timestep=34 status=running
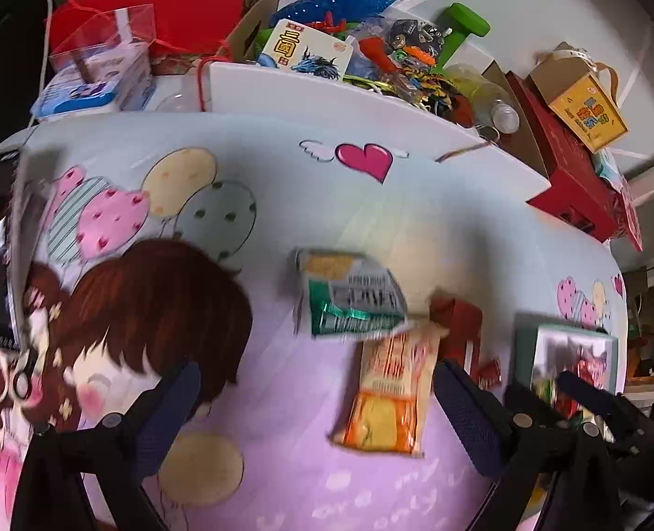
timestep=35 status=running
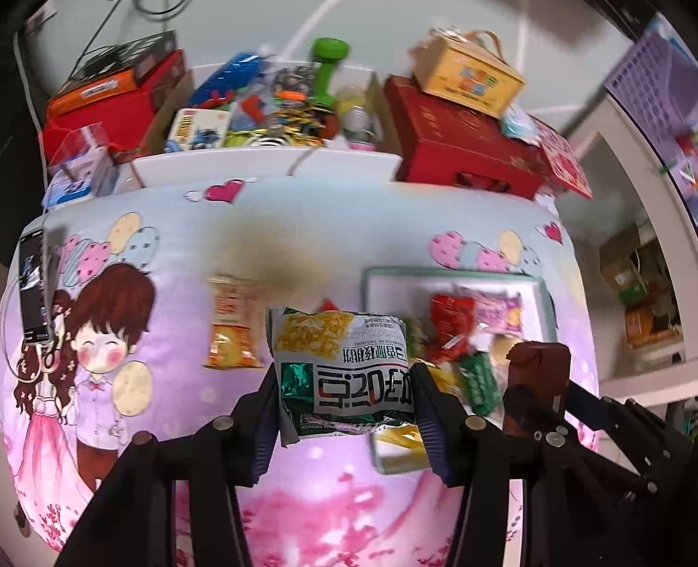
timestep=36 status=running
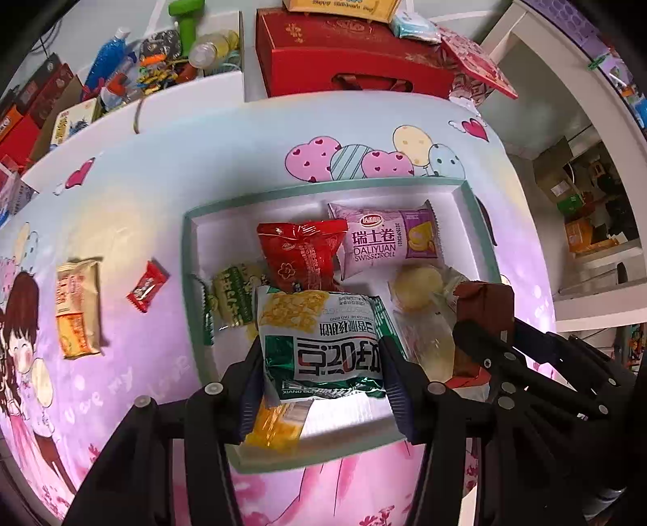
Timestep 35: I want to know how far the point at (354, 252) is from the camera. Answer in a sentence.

The point at (354, 252) has a depth from the camera of 14.0 inches.

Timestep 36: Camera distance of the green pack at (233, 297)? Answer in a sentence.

In camera coordinates, the green pack at (233, 297) has a depth of 7.0 inches.

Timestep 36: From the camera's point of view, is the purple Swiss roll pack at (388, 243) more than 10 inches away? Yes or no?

No.

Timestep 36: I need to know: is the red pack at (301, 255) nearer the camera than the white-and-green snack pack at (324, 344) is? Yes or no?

No.

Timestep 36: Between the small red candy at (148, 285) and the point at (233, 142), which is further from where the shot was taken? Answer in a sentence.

Seen from the camera, of the point at (233, 142) and the small red candy at (148, 285) the further one is the point at (233, 142).

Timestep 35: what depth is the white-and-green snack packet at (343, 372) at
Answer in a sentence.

The camera sees the white-and-green snack packet at (343, 372) at a depth of 3.9 inches.

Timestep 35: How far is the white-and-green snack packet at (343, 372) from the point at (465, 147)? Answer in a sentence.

The point at (465, 147) lies at a distance from the white-and-green snack packet at (343, 372) of about 18.7 inches.

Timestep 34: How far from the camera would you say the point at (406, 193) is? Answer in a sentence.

The distance between the lens and the point at (406, 193) is 9.5 inches.

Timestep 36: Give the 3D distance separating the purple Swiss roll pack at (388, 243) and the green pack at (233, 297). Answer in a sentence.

The segment joining the purple Swiss roll pack at (388, 243) and the green pack at (233, 297) has a length of 5.0 inches.

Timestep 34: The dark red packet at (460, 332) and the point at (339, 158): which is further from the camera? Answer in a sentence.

As for the dark red packet at (460, 332) and the point at (339, 158), the farther away is the point at (339, 158).

